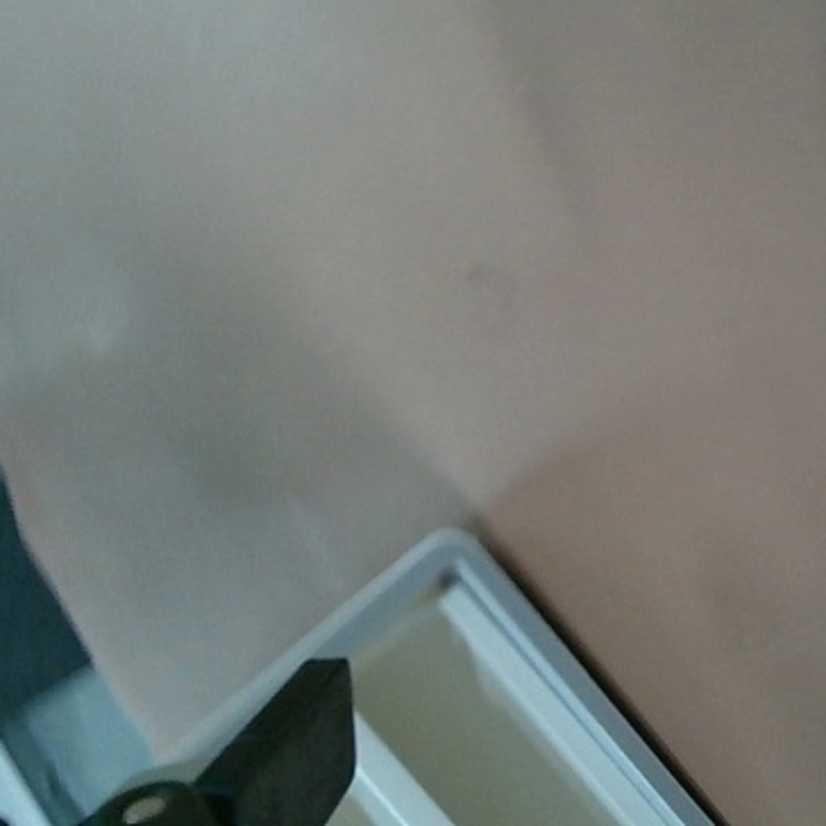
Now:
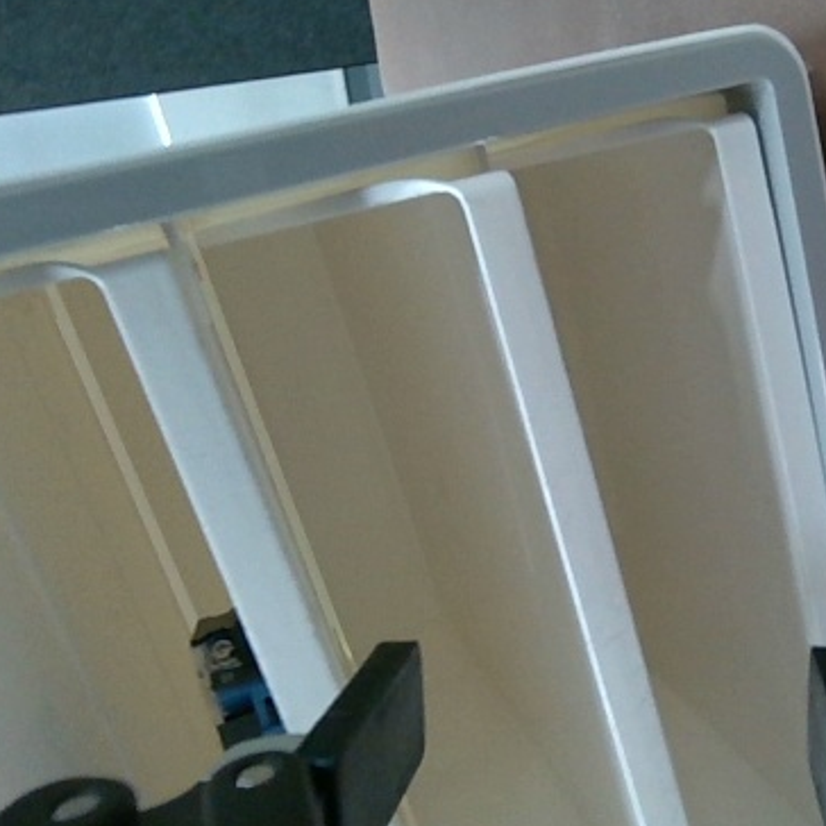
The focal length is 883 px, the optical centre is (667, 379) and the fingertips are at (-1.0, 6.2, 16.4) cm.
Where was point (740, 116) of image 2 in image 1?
[452, 586]
